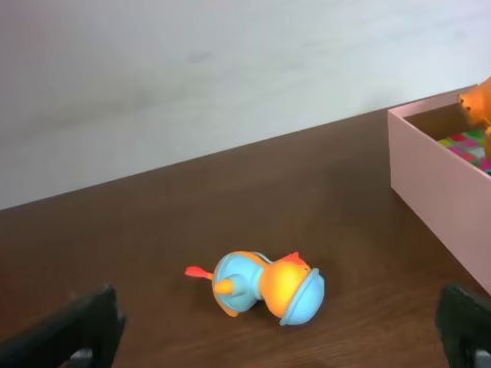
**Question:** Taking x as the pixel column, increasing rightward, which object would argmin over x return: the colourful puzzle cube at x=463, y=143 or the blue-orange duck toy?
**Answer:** the blue-orange duck toy

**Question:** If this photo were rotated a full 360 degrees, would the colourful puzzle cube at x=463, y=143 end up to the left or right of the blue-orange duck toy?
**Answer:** right

